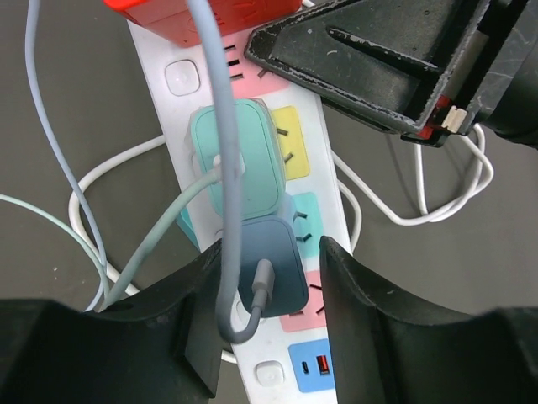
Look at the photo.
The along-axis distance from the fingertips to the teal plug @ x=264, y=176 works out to 0.01 m.
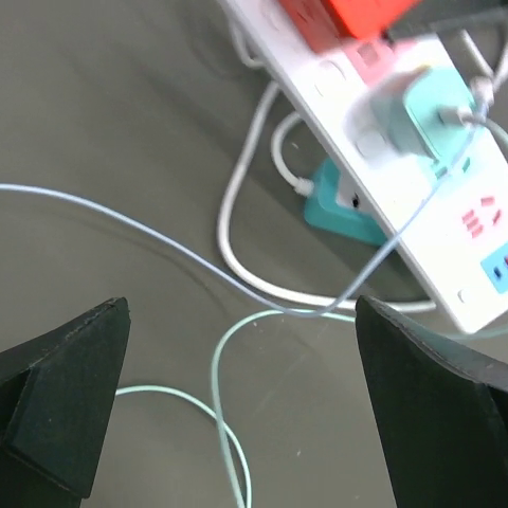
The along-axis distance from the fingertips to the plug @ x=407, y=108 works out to 0.09 m.
